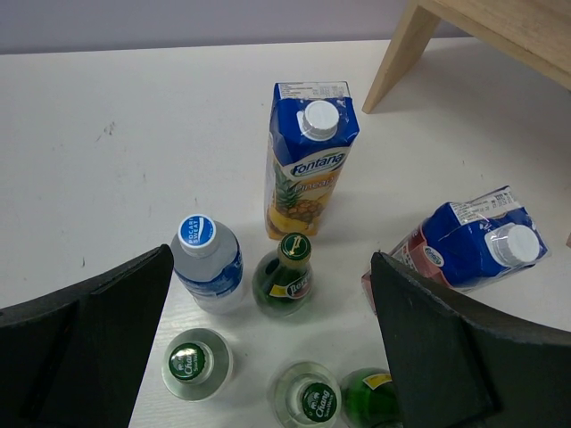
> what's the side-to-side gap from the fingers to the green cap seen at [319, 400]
right by 3 centimetres
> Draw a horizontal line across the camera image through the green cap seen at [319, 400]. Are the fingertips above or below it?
above
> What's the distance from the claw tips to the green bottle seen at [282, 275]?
18 centimetres
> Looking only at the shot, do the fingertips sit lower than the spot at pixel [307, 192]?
yes
